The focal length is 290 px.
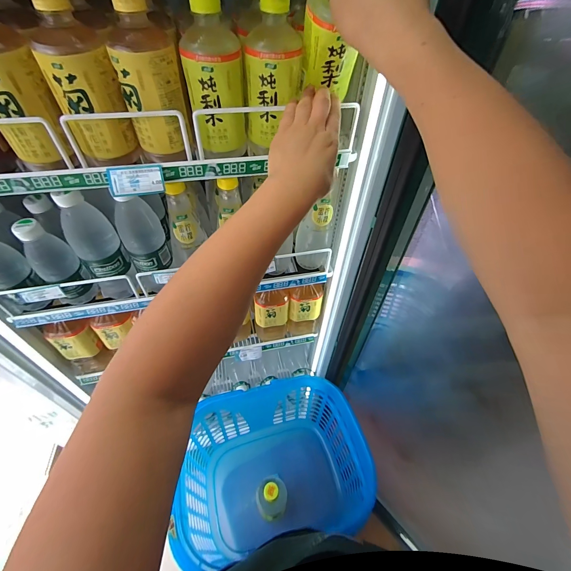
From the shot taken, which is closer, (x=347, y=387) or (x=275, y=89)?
(x=275, y=89)

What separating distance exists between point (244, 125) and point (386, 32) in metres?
0.211

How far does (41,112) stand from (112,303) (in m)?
0.326

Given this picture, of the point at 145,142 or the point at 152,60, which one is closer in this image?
the point at 152,60

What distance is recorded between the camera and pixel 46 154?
325mm

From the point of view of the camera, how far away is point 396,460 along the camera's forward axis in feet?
2.571

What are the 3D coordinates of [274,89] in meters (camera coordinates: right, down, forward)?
(-0.012, -0.231, 0.327)

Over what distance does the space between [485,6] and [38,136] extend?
450 millimetres

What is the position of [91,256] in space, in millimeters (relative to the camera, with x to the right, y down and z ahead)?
(-304, -47, 448)

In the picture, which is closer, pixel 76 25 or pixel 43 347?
pixel 76 25

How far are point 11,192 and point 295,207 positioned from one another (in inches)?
13.89

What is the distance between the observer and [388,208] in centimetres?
37.4

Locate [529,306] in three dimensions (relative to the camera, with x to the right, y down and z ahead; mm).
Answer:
(156, 12, 193)

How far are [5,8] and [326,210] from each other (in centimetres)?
45.1

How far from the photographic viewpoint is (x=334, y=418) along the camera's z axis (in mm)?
759

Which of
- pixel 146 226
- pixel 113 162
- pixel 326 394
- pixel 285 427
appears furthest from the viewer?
pixel 285 427

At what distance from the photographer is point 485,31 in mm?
234

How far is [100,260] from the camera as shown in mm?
460

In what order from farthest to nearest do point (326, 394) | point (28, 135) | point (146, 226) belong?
1. point (326, 394)
2. point (146, 226)
3. point (28, 135)

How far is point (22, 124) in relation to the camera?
0.295 m

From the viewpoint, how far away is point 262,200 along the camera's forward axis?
0.267 m

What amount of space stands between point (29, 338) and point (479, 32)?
791 mm

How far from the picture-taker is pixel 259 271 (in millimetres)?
260
